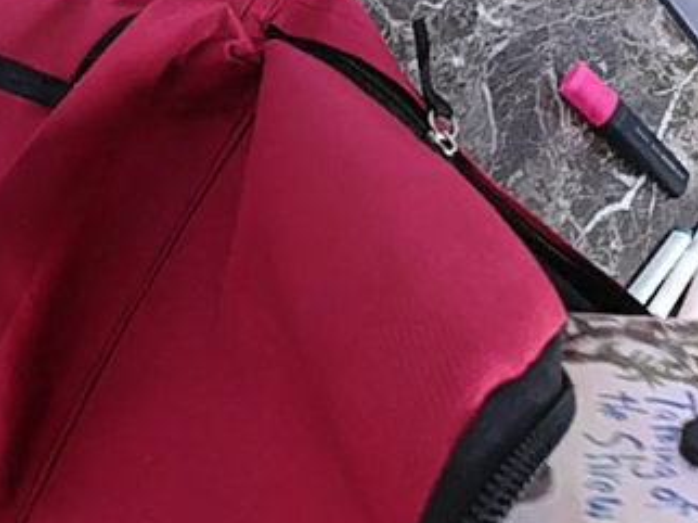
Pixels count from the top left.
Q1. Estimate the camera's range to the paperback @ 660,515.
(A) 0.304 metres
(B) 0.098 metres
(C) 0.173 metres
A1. C

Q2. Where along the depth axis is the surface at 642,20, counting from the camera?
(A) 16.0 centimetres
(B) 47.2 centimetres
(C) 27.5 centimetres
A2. B

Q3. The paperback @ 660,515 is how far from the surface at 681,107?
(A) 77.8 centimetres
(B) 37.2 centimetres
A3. B

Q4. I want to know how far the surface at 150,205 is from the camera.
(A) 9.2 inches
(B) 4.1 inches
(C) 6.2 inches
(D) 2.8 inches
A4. A

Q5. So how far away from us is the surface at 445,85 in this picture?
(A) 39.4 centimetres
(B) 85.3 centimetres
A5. A

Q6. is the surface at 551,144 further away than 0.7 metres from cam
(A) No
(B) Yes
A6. A

